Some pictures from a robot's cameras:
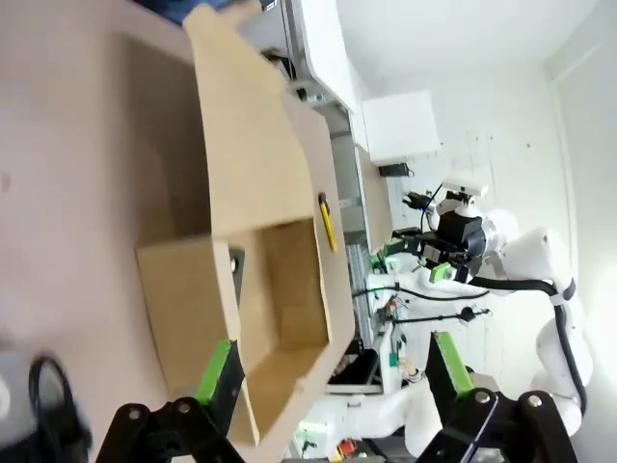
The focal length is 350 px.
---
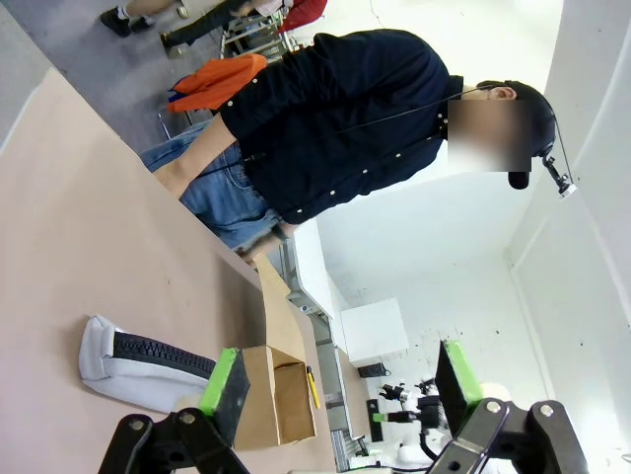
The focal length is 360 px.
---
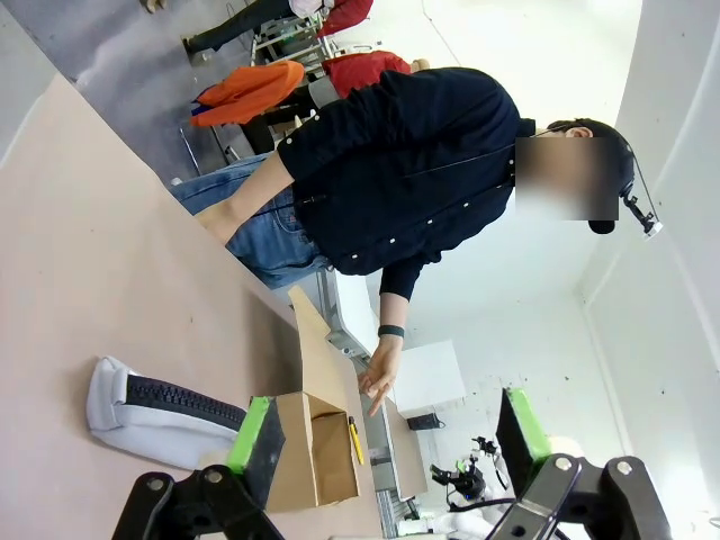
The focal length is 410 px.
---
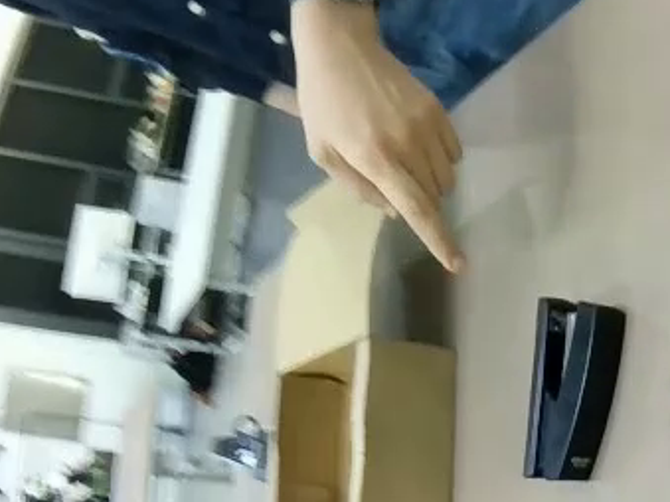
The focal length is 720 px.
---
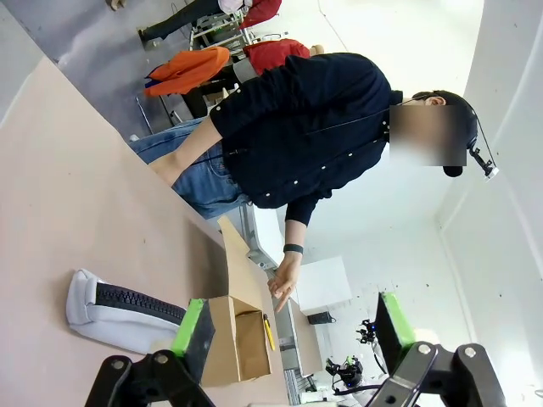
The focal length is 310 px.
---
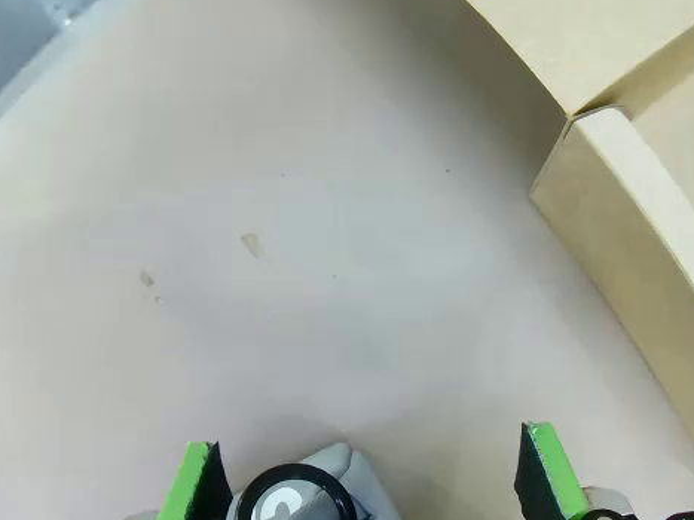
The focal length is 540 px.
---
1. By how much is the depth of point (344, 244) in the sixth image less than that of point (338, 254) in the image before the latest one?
10.9 feet
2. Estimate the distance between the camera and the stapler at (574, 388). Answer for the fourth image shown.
Approx. 1.3 feet
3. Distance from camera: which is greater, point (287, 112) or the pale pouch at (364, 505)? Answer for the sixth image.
Point (287, 112)
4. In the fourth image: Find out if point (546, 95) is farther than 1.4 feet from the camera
Yes
